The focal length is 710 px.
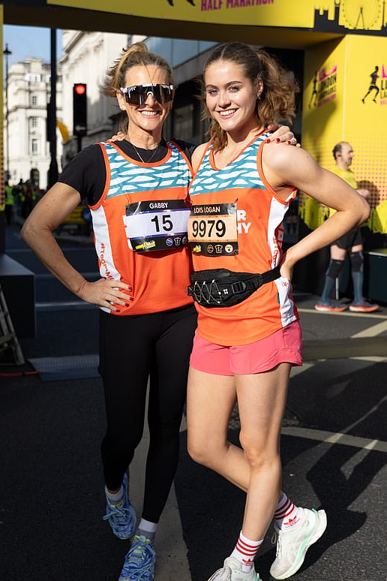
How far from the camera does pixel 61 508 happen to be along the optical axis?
3.30 metres

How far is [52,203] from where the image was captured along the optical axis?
2.60 meters

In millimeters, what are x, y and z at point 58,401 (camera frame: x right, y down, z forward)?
(-954, 784, 4975)

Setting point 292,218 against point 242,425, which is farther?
point 292,218

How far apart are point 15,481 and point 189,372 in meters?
1.51

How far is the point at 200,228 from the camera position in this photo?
253 centimetres

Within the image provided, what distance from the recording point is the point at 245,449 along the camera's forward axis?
2522mm

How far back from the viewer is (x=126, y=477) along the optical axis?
3.22 metres

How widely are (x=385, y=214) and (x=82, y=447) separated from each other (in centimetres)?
705

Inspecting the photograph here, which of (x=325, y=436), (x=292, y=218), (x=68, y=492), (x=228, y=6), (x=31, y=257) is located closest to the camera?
(x=68, y=492)

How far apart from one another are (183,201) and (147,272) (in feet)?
0.99

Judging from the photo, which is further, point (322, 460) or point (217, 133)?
point (322, 460)

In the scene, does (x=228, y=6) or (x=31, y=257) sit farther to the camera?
(x=31, y=257)

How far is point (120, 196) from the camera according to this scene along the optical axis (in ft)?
8.57

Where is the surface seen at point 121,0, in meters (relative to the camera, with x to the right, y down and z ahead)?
(-0.86, -3.44, 8.32)

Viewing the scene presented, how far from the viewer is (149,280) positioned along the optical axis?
8.71ft

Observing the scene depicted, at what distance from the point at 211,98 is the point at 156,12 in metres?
6.61

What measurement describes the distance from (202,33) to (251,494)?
312 inches

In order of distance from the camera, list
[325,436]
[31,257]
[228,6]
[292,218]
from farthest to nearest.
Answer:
1. [292,218]
2. [31,257]
3. [228,6]
4. [325,436]

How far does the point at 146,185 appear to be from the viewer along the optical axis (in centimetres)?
263

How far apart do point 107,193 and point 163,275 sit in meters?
0.37

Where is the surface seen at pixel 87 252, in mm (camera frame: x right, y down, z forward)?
(-2504, -894, 16629)

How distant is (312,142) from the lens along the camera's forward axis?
414 inches
